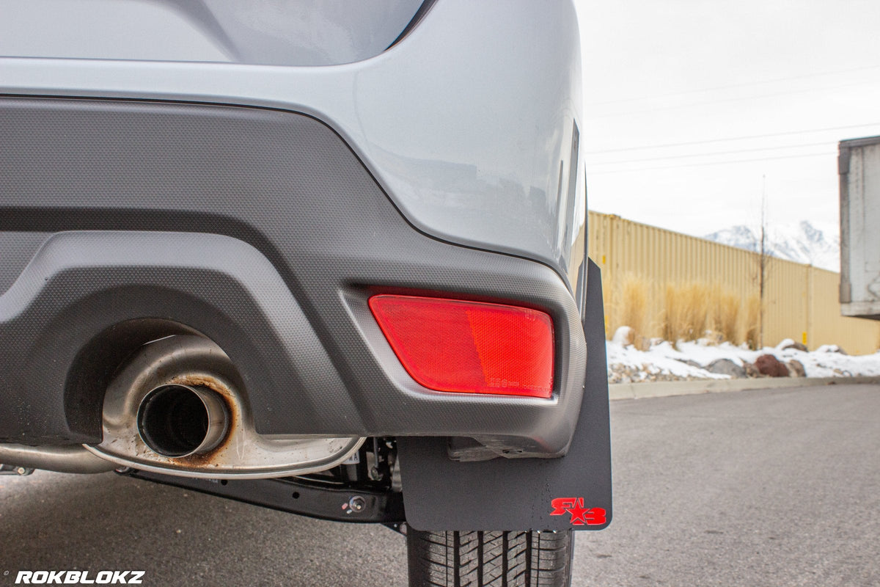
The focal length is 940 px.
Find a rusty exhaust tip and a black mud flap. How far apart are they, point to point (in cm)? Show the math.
Rusty exhaust tip: at (182, 420), depth ~ 115.8 cm
Black mud flap: at (522, 477), depth ~ 114.4 cm
Offset in the image plane ~ 42.3 cm
Depth offset = 115.8 - 114.4 = 1.4 cm
Total distance = sqrt(offset in the image plane**2 + depth offset**2) = sqrt(42.3**2 + 1.4**2) = 42.3 cm
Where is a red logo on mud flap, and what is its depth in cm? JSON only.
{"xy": [577, 511], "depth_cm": 114.9}
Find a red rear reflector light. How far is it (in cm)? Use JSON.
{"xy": [468, 345], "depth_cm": 99.6}
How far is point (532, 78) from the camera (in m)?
1.030
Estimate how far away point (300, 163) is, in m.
0.953
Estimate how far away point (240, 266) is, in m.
0.953
